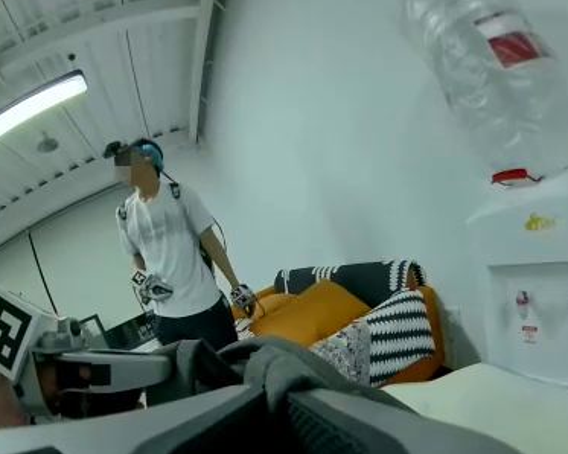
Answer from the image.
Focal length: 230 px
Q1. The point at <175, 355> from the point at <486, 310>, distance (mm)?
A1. 602

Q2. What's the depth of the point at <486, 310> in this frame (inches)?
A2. 15.5

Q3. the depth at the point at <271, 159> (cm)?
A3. 167.1

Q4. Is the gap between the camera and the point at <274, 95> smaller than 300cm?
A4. yes

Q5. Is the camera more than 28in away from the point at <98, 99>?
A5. yes

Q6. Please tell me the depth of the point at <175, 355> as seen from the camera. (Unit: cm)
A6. 18.3

